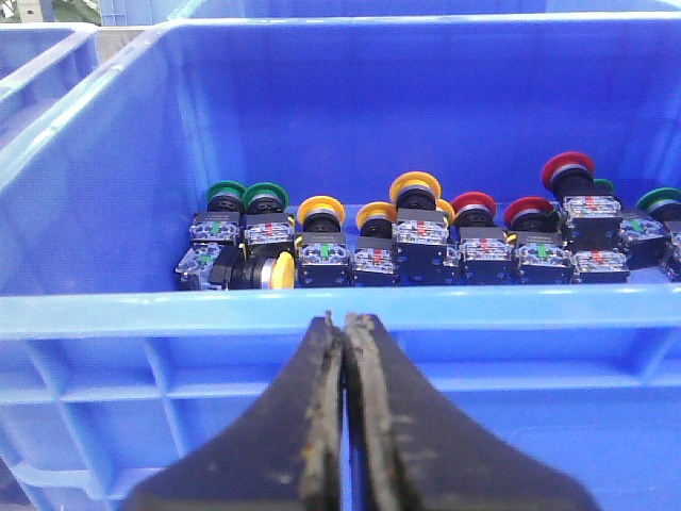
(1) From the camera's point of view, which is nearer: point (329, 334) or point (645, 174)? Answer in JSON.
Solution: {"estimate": "point (329, 334)"}
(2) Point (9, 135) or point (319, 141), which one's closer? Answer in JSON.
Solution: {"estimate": "point (9, 135)"}
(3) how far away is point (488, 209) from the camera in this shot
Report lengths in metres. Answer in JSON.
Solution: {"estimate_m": 0.413}
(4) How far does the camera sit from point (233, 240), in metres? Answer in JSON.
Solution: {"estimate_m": 0.376}
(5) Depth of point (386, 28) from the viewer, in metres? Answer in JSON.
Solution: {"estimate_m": 0.379}
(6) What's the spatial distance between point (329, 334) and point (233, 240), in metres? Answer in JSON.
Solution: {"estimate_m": 0.285}
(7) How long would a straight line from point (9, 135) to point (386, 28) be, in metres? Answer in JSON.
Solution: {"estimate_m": 0.250}
